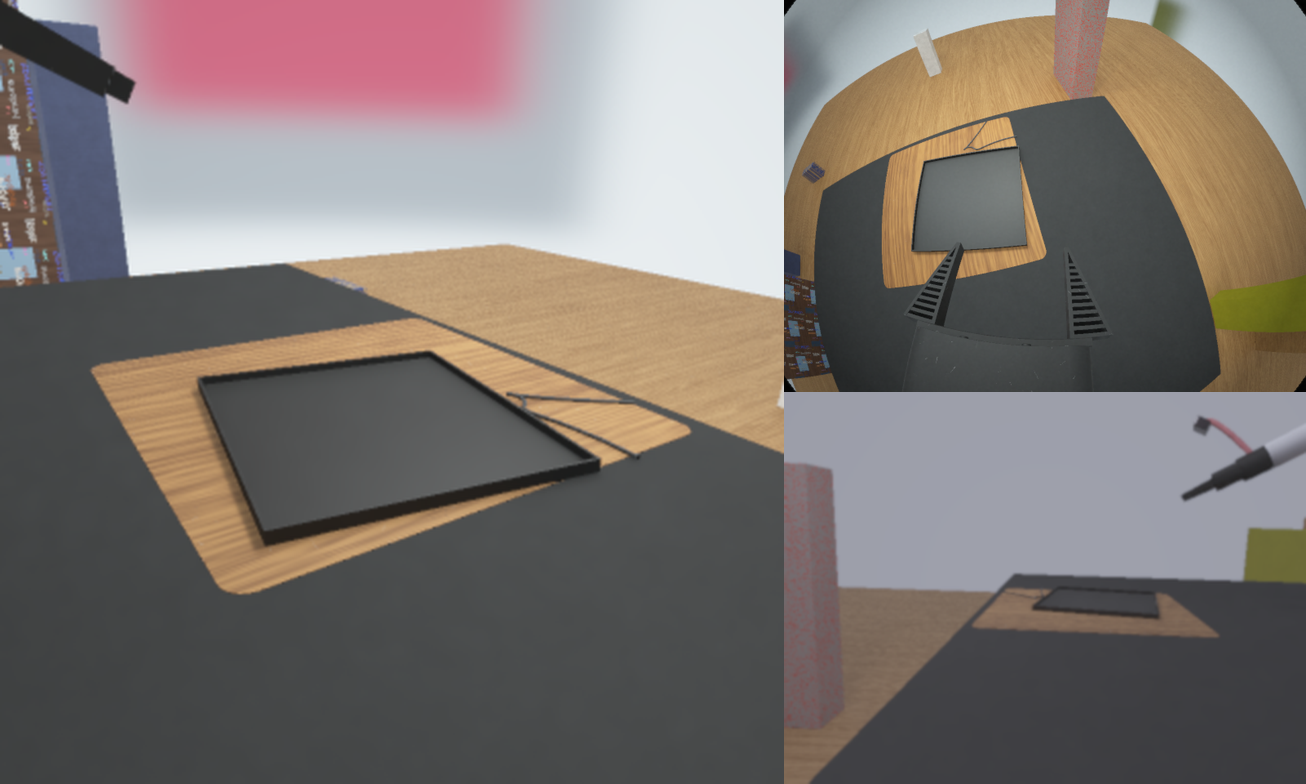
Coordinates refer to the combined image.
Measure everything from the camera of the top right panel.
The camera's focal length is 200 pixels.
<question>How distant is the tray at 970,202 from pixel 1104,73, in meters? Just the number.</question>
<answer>2.205</answer>
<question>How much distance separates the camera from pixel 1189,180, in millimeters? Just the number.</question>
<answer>1300</answer>
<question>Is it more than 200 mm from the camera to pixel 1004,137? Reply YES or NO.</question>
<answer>YES.</answer>
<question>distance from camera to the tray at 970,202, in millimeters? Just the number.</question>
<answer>412</answer>
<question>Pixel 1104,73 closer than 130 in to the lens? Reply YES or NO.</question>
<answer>YES.</answer>
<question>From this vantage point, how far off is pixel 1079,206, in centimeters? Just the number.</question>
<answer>41.1</answer>
